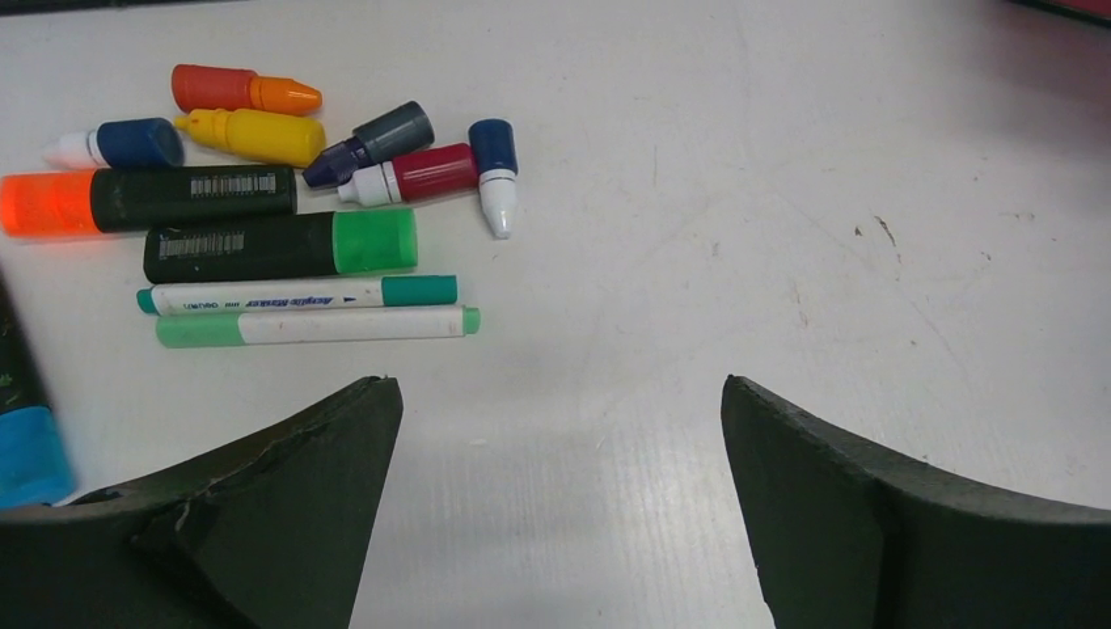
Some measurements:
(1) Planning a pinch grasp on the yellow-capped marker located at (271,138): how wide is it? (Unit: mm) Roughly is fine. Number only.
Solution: 20
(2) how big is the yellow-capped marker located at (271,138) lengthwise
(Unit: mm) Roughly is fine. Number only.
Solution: 63
